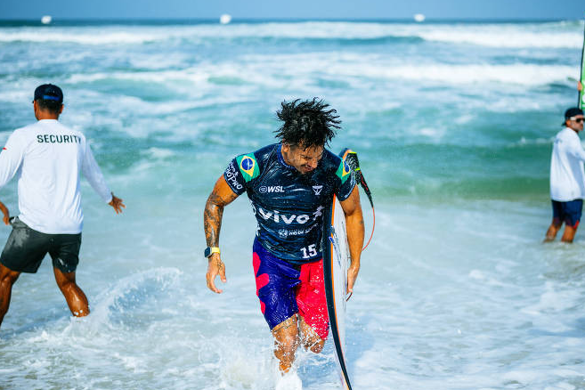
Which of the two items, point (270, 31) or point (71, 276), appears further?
point (270, 31)

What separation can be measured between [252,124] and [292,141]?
13266 mm

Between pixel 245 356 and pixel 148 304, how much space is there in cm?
191

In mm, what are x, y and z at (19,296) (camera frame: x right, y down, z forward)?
(-2872, 1072, 6220)

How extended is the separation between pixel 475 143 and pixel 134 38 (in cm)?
2681

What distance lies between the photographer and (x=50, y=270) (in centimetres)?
713

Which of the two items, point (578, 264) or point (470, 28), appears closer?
point (578, 264)

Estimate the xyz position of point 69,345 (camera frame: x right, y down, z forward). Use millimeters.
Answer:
(-1875, 1260, 4954)

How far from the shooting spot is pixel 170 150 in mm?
14218

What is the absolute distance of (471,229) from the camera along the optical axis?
8909mm

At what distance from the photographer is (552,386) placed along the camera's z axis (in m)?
4.04

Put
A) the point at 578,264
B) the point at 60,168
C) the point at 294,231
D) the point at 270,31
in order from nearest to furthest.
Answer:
the point at 294,231 < the point at 60,168 < the point at 578,264 < the point at 270,31

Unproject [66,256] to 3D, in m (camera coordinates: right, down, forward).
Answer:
(-1.82, 0.50, 4.75)

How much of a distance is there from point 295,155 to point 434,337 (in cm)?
259

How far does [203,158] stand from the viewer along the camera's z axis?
1361cm

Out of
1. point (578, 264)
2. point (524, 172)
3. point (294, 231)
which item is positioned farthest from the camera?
point (524, 172)

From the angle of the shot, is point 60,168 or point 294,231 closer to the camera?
point 294,231

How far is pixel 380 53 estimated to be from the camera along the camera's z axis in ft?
94.2

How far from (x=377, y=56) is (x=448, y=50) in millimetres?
5410

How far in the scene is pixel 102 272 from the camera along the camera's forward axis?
7002 mm

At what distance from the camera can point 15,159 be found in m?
4.47

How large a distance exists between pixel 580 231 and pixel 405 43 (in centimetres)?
2634

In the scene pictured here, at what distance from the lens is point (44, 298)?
20.3 ft
